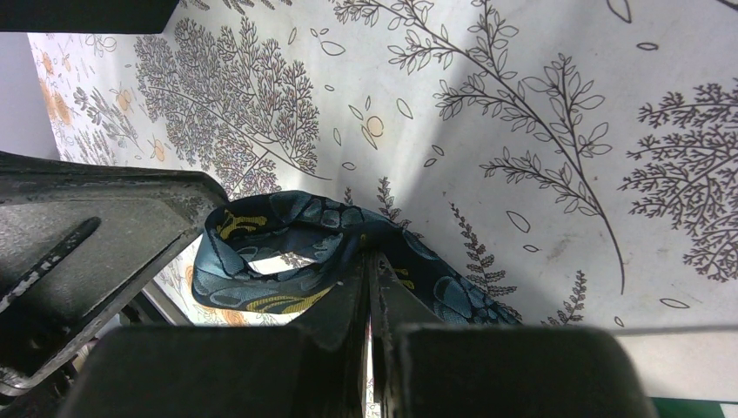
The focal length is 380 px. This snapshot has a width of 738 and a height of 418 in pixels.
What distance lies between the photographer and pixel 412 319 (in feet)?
0.270

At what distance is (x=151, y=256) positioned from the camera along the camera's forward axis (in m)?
0.122

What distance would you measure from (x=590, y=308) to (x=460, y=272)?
4.1 centimetres

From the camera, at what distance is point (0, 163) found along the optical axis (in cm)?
11.7

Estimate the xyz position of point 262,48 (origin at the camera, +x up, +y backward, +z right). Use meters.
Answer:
(0.069, -0.156, -0.046)

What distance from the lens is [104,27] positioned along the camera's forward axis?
174 mm

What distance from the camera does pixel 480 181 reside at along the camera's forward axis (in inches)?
4.66

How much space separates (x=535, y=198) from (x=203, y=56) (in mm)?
167

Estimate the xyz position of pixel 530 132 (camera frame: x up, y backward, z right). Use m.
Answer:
(0.022, -0.104, 0.044)

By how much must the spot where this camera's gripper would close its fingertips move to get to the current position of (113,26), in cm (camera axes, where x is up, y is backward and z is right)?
(10.6, -2.6, -12.1)

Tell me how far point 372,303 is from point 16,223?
0.104 metres

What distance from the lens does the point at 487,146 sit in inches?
4.46

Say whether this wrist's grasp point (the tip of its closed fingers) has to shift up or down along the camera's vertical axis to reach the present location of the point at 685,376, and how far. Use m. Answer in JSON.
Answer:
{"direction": "down", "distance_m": 0.026}

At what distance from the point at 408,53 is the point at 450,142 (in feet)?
0.101

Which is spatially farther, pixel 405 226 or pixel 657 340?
pixel 405 226

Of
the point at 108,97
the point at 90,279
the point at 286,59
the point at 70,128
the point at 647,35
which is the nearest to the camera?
the point at 647,35

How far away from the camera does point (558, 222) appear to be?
0.108 m

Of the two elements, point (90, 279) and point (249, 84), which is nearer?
point (90, 279)

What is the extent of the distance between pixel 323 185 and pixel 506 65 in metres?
0.088

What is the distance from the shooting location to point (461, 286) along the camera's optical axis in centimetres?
13.2

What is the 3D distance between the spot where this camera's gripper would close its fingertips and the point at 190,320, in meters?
0.246

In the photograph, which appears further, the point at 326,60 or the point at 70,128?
the point at 70,128

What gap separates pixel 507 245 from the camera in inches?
4.73

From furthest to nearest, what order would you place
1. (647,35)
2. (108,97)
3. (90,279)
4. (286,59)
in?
(108,97)
(286,59)
(90,279)
(647,35)

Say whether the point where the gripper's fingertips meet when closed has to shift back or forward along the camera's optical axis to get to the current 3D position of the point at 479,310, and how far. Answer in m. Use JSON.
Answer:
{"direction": "back", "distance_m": 0.021}

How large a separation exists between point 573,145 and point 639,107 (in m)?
0.016

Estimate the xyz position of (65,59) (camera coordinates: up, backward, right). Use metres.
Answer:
(0.121, -0.293, -0.242)
